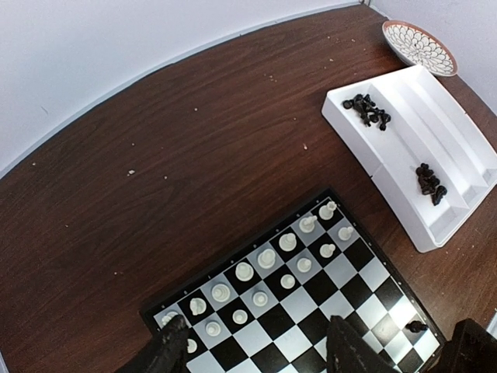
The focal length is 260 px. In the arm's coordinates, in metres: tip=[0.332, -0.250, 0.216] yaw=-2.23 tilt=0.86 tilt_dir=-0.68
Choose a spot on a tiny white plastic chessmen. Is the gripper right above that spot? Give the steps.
Tiny white plastic chessmen: pixel (307, 223)
Spot straight below the gripper: (253, 316)
Gap right in the image ≈ 0.060 m
Gap up in the image ≈ 0.102 m
Image right, in the arm's axes = (cos(yaw), sin(yaw)) = (cos(-2.23), sin(-2.23)) = (-0.612, -0.790)
Image up, in the arm's axes = (-sin(yaw), cos(yaw)) = (0.790, -0.612)
Move = gap right · image right + gap up · image up = 0.060 · (-0.612, -0.790) + 0.102 · (0.790, -0.612) = (0.044, -0.110) m
Goal = tip + move = (0.332, -0.250) + (0.044, -0.110) = (0.376, -0.360) m
Length of the move = √(0.044² + (-0.110)²) = 0.118 m
Lined up (within 0.02 m)? 0.118 ≥ 0.02, so no
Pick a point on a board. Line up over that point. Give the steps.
Board: pixel (356, 285)
Spot straight below the gripper: (253, 316)
Gap right in the image ≈ 0.119 m
Gap up in the image ≈ 0.031 m
Image right, in the arm's axes = (cos(yaw), sin(yaw)) = (cos(-2.23), sin(-2.23)) = (-0.612, -0.790)
Image up, in the arm's axes = (-sin(yaw), cos(yaw)) = (0.790, -0.612)
Move = gap right · image right + gap up · image up = 0.119 · (-0.612, -0.790) + 0.031 · (0.790, -0.612) = (-0.048, -0.113) m
Goal = tip + move = (0.332, -0.250) + (-0.048, -0.113) = (0.284, -0.363) m
Length of the move = √((-0.048)² + (-0.113)²) = 0.123 m
Lined up already (within 0.02 m)? 0.123 ≥ 0.02, so no
